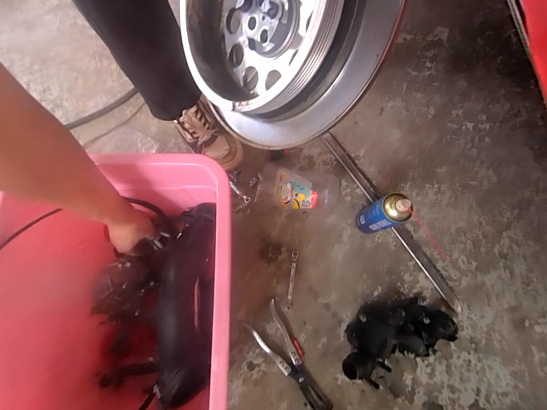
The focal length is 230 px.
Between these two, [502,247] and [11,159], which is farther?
[502,247]

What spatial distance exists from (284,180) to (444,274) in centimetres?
47.9

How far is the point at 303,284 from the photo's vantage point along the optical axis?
1.886 ft

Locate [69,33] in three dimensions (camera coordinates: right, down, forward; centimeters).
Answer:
(-70.2, -59.2, 80.1)

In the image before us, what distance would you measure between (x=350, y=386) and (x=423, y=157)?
62.6cm

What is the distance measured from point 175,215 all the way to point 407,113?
0.73 m

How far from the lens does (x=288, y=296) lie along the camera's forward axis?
0.57 metres

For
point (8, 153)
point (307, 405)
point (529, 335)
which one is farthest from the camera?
point (529, 335)

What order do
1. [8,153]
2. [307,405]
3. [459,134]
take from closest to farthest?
[8,153]
[307,405]
[459,134]

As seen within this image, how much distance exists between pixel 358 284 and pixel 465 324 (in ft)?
0.89

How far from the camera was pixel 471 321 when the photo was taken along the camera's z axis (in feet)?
1.86

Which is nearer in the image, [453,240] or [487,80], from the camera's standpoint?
[453,240]

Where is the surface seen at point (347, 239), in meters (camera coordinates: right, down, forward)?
(0.195, 0.090, 0.612)

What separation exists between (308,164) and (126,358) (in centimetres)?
60.9

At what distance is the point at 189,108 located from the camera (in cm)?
57.4

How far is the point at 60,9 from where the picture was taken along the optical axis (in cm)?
82.2

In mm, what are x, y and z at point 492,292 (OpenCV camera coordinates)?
(552, 220, 588)

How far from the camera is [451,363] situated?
1.793ft

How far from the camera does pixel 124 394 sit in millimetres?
476

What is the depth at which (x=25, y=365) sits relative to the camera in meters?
0.35

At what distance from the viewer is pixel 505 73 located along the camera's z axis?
28.98 inches

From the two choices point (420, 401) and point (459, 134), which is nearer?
point (420, 401)

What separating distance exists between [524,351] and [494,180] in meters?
0.43
